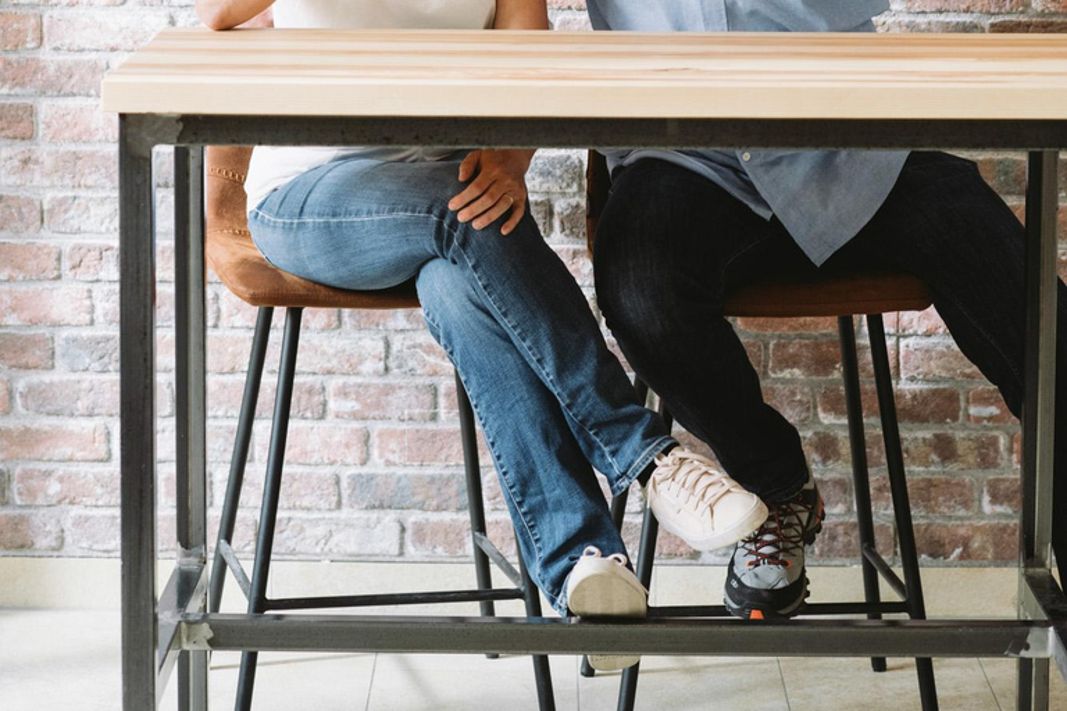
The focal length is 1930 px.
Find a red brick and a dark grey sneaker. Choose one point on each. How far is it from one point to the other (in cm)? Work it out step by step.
Red brick: at (338, 536), depth ≈ 376.6 cm
Dark grey sneaker: at (775, 560), depth ≈ 290.6 cm
Difference in the image plane ≈ 74.8 cm
Depth difference = 376.6 - 290.6 = 86.0 cm
Straight-line distance = √(difference in the image plane² + depth difference²) = √(74.8² + 86.0²) = 114.0 cm
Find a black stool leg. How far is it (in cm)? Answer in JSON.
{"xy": [860, 467], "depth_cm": 337.5}
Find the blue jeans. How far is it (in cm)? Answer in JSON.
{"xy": [482, 338], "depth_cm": 273.3}
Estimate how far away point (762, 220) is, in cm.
294.2
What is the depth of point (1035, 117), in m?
2.249
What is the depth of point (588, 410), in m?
2.684
